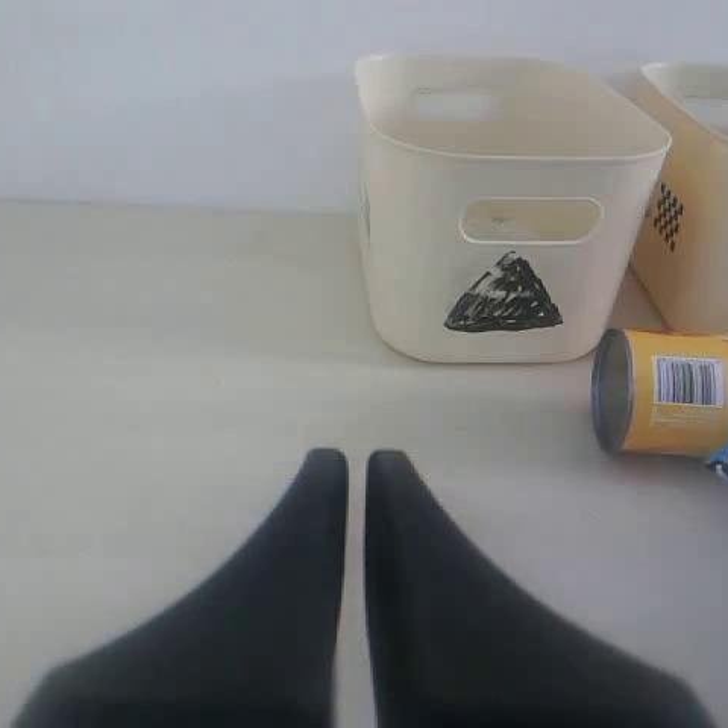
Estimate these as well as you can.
Set the gripper width for the circle bin at pixel <510, 170>: how wide is it? Answer: around 16.8 centimeters
